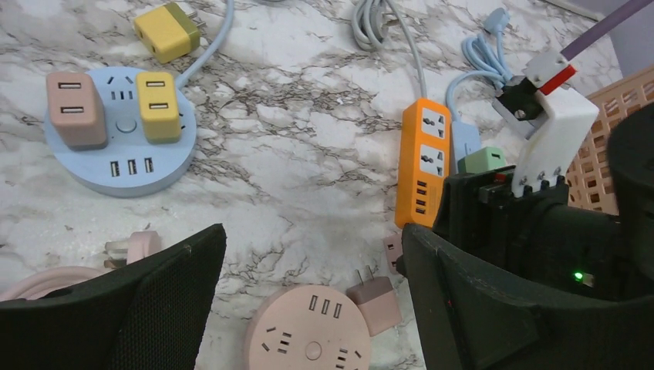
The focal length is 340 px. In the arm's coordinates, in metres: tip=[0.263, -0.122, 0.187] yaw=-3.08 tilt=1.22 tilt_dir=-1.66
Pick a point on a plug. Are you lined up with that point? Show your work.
Plug: pixel (75, 108)
Spot straight below the gripper: (248, 265)
Error right in the image ≈ -0.133 m
Error up in the image ≈ 0.092 m
Image right, in the arm's axes = (cos(yaw), sin(yaw)) = (cos(-3.08), sin(-3.08)) = (-0.998, -0.062)
Image up, in the arm's axes = (-sin(yaw), cos(yaw)) = (0.062, -0.998)
Move = error right × image right + error up × image up = -0.133 × (-0.998, -0.062) + 0.092 × (0.062, -0.998) = (0.138, -0.084) m
Target = tip + move = (0.263, -0.122) + (0.138, -0.084) = (0.401, -0.206) m
Distance to move = √(0.138² + (-0.084)²) = 0.162 m
Lined up (within 0.02 m)? 0.162 ≥ 0.02, so no
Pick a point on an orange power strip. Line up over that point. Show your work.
Orange power strip: pixel (423, 171)
Spot straight below the gripper: (248, 265)
Error right in the image ≈ 0.180 m
Error up in the image ≈ 0.105 m
Image right, in the arm's axes = (cos(yaw), sin(yaw)) = (cos(-3.08), sin(-3.08)) = (-0.998, -0.062)
Image up, in the arm's axes = (-sin(yaw), cos(yaw)) = (0.062, -0.998)
Move = error right × image right + error up × image up = 0.180 × (-0.998, -0.062) + 0.105 × (0.062, -0.998) = (-0.173, -0.116) m
Target = tip + move = (0.263, -0.122) + (-0.173, -0.116) = (0.090, -0.238) m
Distance to move = √((-0.173)² + (-0.116)²) = 0.208 m
Already lined up (within 0.02 m)? 0.208 ≥ 0.02, so no
